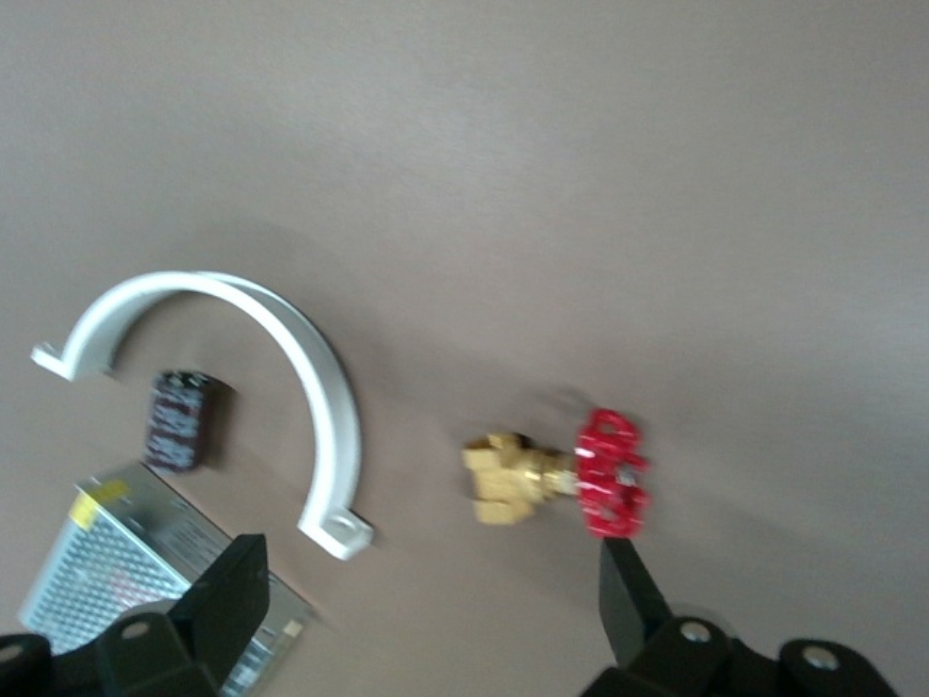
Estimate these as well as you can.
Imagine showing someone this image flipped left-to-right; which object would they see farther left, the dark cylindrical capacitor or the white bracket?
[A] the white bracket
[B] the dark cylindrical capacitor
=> A
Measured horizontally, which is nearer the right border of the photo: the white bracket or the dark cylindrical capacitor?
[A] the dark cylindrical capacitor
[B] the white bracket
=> B
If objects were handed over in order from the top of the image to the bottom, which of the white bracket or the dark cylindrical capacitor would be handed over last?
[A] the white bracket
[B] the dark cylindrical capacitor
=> A
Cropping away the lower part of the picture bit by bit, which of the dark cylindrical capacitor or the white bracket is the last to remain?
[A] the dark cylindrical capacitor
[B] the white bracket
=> A
